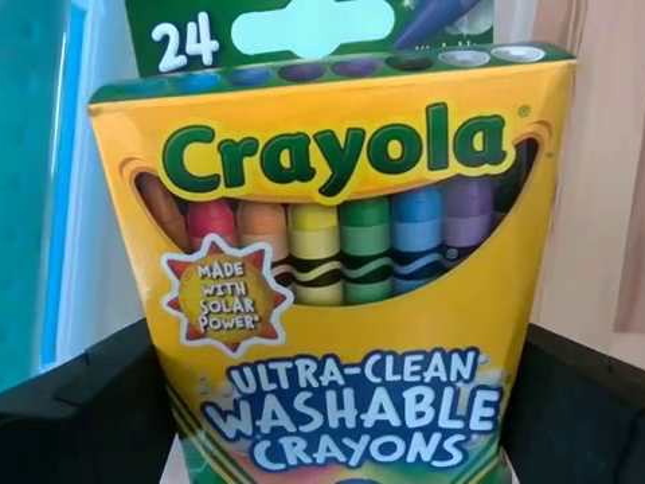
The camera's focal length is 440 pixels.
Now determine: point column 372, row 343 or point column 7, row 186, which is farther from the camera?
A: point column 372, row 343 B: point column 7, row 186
B
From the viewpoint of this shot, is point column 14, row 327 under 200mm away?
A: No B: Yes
B
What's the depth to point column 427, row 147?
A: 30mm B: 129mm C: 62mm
C
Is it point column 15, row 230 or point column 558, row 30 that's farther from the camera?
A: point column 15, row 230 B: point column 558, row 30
B
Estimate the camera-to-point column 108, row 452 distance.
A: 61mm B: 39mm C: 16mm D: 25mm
A
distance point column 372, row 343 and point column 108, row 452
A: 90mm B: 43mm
B
